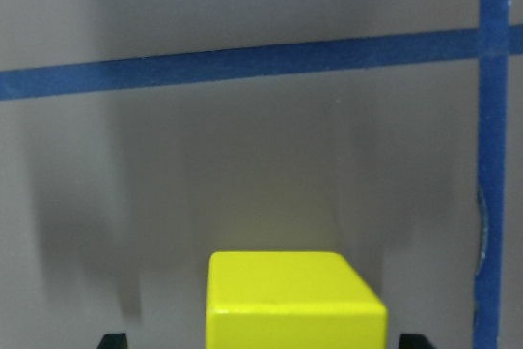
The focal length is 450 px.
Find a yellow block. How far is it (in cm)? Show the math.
Location: (296, 330)
Opposite edges: (206, 342), (384, 342)
Apparent span = 384 - 206 = 178 px
Physical span ~ 4.8 cm
Depth = focal length * physical span / apparent span = 450 * 4.8 / 178 = 12.1 cm
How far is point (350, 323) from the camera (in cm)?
11.9
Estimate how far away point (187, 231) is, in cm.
16.6
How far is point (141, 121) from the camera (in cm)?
15.9
